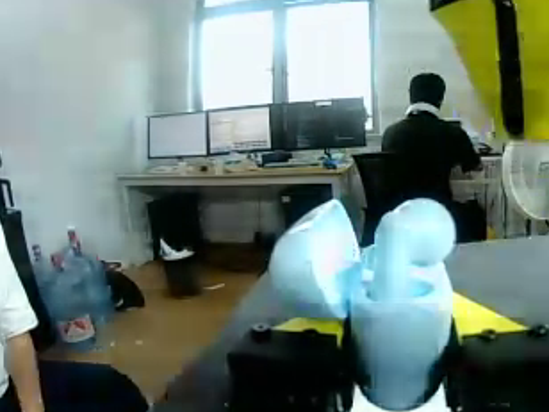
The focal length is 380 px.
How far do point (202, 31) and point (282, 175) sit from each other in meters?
1.868

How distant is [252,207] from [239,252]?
37.9 centimetres

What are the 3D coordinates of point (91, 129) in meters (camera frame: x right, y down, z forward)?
(-1.377, -0.481, 2.485)

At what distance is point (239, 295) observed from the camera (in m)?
2.273

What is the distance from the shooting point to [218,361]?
38.8 cm

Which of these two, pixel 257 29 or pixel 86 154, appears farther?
pixel 257 29

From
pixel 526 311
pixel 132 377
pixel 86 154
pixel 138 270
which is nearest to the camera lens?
pixel 526 311

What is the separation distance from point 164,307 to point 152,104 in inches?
67.95

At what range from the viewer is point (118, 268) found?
2462 mm

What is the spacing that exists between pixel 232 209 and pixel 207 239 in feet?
1.321

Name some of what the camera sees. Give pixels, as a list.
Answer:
- earbud case (393, 271)

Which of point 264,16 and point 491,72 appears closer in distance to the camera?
point 491,72

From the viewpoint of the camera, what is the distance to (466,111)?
251.1 centimetres

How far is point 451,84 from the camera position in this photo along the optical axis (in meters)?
2.512

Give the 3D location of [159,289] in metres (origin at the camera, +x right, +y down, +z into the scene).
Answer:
(-0.806, 0.567, 2.435)

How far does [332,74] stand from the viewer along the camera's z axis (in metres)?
2.885

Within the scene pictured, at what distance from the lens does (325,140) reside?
2556 mm

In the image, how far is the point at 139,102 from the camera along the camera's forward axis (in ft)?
9.633
